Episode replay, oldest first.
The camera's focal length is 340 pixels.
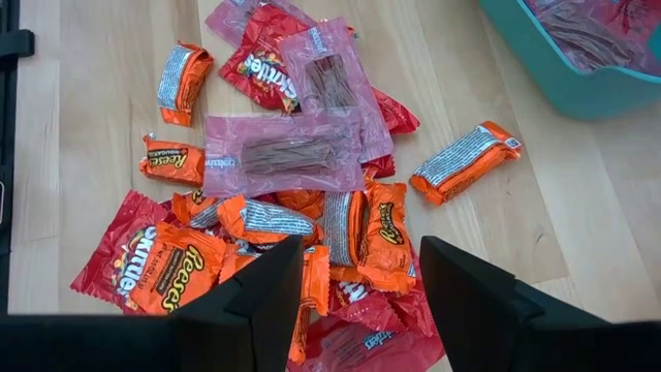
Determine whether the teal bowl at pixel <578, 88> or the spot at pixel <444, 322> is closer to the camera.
The spot at pixel <444, 322>.
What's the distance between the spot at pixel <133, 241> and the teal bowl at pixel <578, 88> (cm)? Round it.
31 cm.
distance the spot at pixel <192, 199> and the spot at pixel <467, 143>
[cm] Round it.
20 cm.
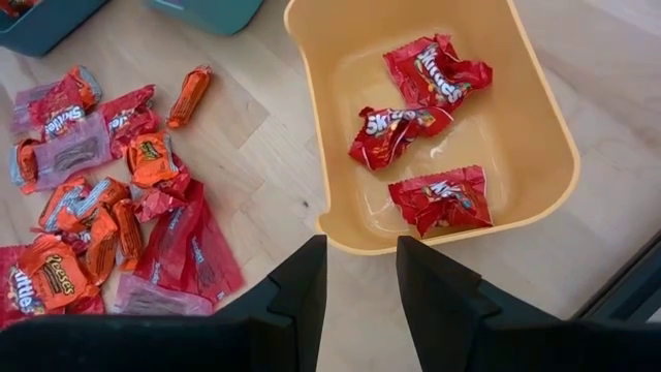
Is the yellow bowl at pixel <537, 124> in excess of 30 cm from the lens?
No.
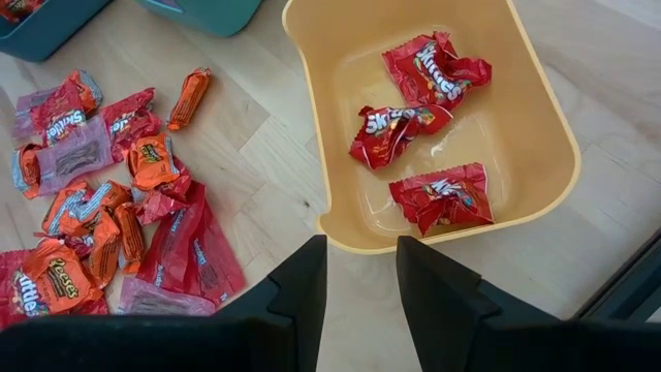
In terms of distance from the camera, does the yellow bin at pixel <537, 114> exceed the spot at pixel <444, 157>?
No.
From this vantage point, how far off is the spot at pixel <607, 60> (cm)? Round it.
24 cm.
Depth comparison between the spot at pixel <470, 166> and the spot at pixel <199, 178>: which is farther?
The spot at pixel <199, 178>.
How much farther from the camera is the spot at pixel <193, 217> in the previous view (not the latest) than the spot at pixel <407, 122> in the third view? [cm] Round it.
5 cm.
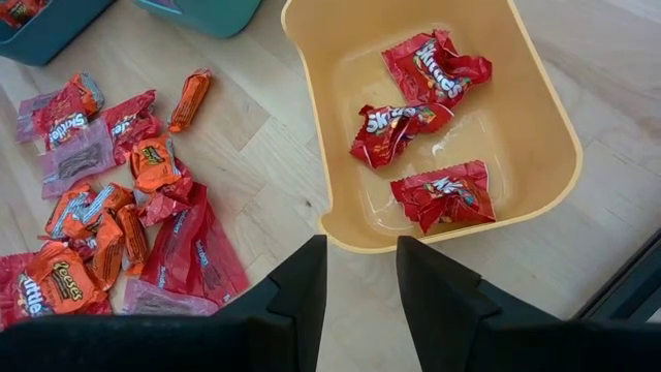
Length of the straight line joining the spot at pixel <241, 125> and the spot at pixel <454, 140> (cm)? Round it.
20 cm.
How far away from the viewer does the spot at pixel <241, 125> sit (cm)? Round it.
33 cm.
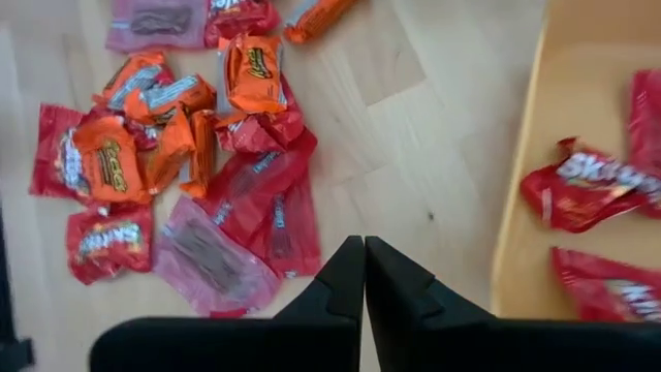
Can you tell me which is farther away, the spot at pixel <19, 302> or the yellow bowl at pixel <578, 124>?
The spot at pixel <19, 302>.
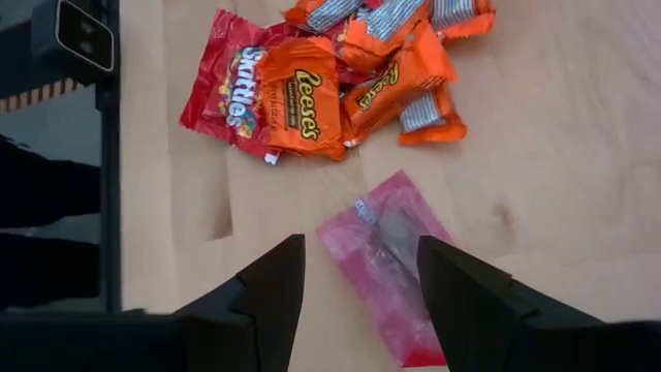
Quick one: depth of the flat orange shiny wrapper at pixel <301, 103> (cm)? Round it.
22 cm.
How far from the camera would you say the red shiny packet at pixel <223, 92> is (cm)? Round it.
23 cm.
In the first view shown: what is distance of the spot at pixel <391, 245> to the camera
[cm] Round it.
21 cm.
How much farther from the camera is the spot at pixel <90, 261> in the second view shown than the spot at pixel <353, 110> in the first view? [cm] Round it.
8 cm.
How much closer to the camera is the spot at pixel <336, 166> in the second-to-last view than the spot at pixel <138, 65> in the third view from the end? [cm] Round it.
15 cm.
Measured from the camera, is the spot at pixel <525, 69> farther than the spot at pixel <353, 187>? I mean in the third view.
No.
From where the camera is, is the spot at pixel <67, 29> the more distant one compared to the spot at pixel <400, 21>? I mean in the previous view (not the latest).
Yes.
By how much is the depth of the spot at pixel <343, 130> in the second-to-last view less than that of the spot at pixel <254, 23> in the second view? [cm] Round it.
11 cm.
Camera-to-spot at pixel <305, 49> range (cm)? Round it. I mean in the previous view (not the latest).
27 cm.
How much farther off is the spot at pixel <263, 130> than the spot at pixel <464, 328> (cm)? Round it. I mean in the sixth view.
15 cm.
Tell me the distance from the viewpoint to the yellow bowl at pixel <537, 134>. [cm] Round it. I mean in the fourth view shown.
20 cm.
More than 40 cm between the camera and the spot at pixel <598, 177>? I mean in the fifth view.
No.
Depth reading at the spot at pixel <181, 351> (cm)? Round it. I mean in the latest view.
3 cm.
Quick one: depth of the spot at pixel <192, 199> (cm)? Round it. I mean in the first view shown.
24 cm.
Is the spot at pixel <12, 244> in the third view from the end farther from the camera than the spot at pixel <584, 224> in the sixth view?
Yes.
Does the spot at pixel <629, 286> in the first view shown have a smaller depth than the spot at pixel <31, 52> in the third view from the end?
Yes.
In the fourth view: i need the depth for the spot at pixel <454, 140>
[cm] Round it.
26 cm.
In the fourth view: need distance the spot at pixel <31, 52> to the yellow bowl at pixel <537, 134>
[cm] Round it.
59 cm.
